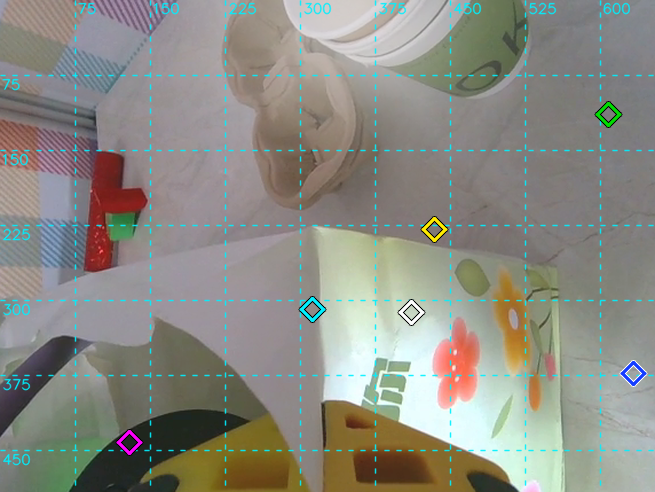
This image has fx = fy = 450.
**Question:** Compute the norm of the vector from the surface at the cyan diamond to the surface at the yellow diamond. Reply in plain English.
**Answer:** About 24.5 centimeters apart.

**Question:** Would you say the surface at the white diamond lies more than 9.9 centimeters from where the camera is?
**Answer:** yes

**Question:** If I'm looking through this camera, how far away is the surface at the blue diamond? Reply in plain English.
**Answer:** Roughly 24.0 centimeters.

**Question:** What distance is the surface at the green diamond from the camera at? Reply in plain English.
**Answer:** The depth is 25.6 centimeters.

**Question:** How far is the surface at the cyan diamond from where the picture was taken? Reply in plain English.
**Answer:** I'd estimate 9.5 centimeters.

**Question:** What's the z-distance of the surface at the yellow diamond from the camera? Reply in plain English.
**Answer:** The surface at the yellow diamond sits about 32.5 centimeters away.

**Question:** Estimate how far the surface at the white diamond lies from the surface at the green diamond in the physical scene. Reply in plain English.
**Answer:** I get 19.9 centimeters.

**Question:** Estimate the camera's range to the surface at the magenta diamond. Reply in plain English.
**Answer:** 10.8 centimeters or so.

